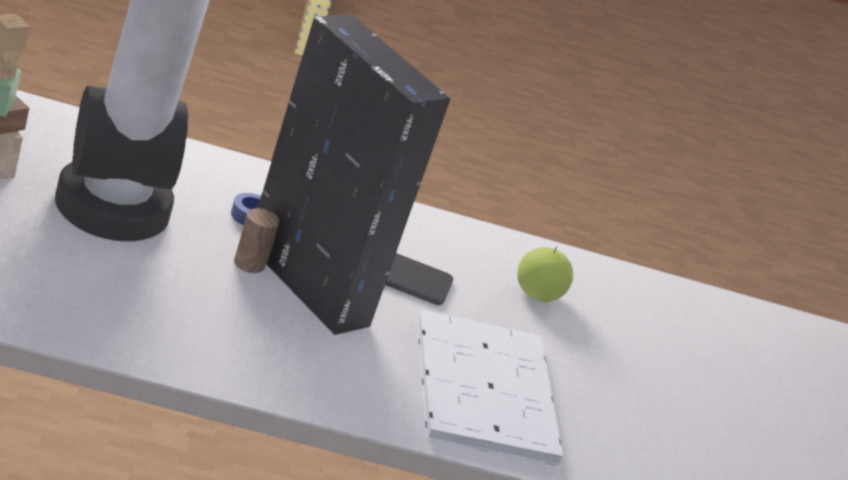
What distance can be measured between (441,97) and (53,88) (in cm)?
206.9

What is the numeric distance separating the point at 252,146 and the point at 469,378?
1912 mm

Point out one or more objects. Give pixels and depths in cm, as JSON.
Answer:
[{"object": "box", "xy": [348, 169], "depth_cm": 193.8}, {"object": "block", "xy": [13, 32], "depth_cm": 195.8}]

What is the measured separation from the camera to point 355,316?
6.579 feet

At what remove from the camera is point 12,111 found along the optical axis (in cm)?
202.8

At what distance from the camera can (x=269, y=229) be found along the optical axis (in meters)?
2.026

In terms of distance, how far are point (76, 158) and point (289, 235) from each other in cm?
26.0

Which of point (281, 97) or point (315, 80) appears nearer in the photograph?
point (315, 80)

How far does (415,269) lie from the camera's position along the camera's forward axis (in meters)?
2.156

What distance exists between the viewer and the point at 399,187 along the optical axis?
1913 millimetres

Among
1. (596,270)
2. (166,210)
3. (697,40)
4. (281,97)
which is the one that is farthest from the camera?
(697,40)

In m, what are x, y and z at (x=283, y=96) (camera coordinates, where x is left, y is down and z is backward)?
(0.326, -0.333, -4.046)

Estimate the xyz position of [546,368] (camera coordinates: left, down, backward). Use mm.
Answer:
(-144, 151, -2048)

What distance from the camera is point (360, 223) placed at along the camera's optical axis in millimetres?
1936

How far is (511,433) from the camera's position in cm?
192.2

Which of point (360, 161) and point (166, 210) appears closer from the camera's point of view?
point (360, 161)

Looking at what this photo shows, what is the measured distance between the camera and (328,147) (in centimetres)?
195.9

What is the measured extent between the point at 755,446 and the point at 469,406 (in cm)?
37.2
